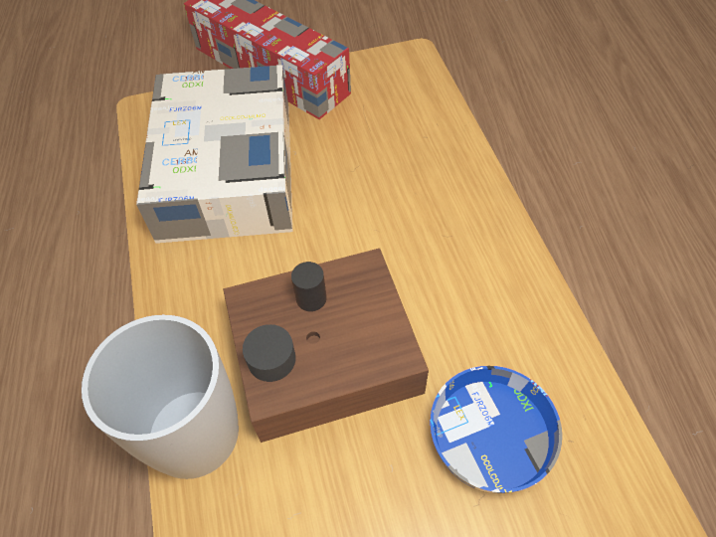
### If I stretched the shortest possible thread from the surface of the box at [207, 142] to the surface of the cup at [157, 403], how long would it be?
13 cm.

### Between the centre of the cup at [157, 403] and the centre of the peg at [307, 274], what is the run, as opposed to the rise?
11 cm.

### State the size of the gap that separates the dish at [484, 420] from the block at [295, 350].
1 cm.

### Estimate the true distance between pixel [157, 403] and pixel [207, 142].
21 cm.

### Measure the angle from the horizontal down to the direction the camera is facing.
56 degrees.

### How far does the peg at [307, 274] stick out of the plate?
3 cm.

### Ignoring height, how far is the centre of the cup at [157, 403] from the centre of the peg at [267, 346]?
7 cm.

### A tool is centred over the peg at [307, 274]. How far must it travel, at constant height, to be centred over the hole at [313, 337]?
3 cm.

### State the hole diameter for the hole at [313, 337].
1 cm.

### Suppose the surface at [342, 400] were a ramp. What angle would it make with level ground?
89 degrees.

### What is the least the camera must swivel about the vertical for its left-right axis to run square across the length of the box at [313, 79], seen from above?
48 degrees.

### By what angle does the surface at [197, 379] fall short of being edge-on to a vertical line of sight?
7 degrees.

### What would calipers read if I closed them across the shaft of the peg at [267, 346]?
3 cm.

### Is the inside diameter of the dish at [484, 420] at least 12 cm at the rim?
Nope.

